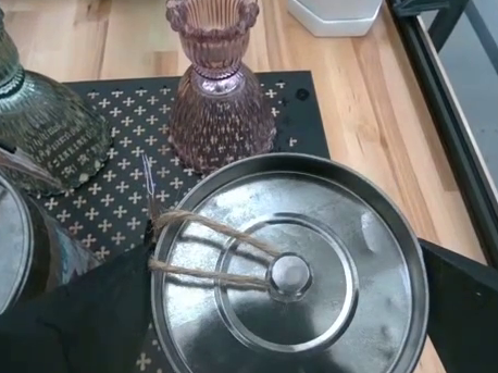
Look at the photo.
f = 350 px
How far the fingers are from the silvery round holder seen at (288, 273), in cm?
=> 0.7
